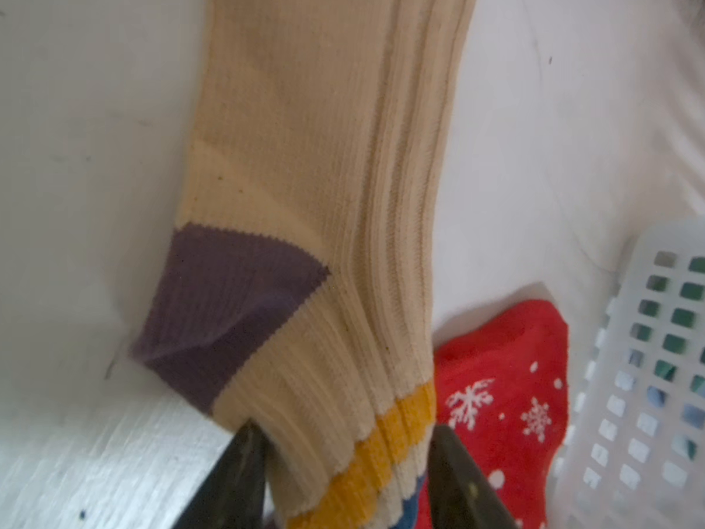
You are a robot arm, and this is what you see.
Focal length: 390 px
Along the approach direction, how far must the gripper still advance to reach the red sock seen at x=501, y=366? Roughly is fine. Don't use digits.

five centimetres

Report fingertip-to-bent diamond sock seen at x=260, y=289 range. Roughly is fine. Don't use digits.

four centimetres

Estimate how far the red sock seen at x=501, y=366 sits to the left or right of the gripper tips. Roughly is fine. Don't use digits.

right: six centimetres

